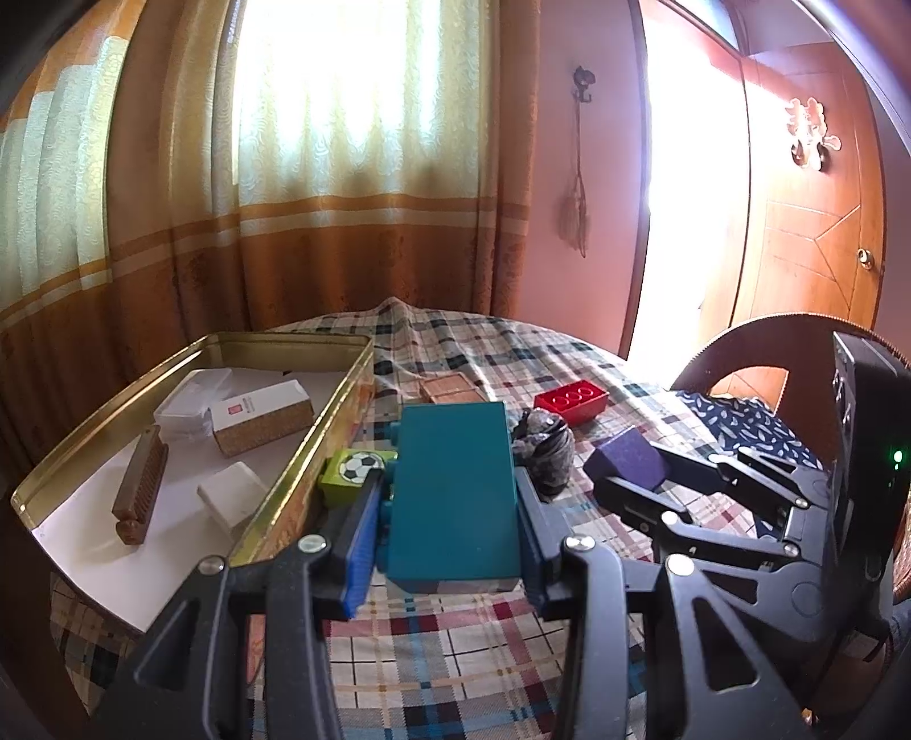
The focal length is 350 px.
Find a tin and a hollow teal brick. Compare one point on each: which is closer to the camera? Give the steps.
Tin: at (307, 472), depth: about 16.8 cm
Hollow teal brick: at (452, 489), depth: about 10.3 cm
Comparison: 10.3 < 16.8
Closer: hollow teal brick
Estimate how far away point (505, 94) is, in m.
0.530
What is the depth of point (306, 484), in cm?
16.5
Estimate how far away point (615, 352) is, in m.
1.115
